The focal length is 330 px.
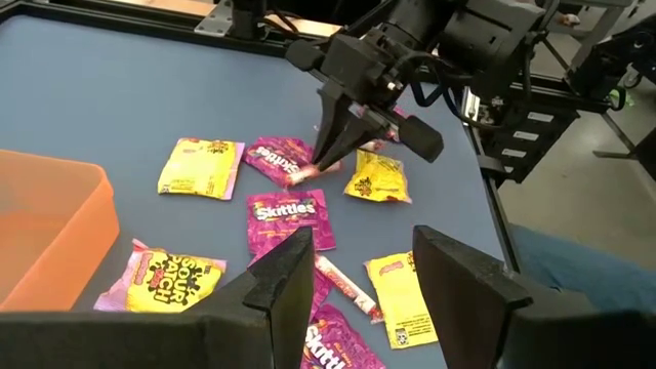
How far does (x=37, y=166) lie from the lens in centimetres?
26.6

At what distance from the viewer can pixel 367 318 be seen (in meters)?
0.278

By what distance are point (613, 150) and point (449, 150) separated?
2115 mm

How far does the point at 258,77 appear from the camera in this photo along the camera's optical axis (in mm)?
510

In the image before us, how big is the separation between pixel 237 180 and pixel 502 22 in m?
0.289

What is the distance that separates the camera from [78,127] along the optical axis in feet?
1.265

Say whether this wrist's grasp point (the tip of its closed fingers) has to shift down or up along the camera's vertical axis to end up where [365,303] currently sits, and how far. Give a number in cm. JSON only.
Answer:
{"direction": "down", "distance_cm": 7.9}

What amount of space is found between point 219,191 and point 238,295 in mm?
295

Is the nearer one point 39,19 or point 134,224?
point 134,224

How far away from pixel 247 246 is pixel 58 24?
54.2 cm

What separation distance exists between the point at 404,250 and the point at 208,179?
8.36 inches

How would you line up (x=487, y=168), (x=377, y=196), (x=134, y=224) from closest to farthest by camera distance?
(x=134, y=224) → (x=377, y=196) → (x=487, y=168)

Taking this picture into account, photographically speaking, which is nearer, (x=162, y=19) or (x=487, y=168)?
(x=487, y=168)

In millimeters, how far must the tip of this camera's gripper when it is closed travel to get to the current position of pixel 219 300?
58

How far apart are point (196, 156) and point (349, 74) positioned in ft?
0.631

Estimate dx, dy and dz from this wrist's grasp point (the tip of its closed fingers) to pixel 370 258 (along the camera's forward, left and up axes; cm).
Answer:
(20.8, -2.8, -4.9)

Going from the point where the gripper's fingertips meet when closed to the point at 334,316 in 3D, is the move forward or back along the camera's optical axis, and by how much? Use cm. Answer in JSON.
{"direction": "forward", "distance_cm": 16.2}

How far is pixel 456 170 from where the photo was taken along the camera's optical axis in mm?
423

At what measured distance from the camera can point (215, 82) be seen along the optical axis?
48.5 centimetres

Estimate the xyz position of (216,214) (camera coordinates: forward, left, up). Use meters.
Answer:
(0.328, 0.112, -0.027)

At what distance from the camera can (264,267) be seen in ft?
0.245

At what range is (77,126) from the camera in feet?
1.264

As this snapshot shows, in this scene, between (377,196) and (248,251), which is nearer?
(248,251)

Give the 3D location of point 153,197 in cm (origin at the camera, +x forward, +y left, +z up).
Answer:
(33.3, 17.8, -1.0)

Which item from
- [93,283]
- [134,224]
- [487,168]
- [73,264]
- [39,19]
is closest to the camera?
[73,264]

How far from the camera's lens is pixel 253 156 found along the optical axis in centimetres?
38.5

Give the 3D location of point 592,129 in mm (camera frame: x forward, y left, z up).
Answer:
(2067, -1653, 366)
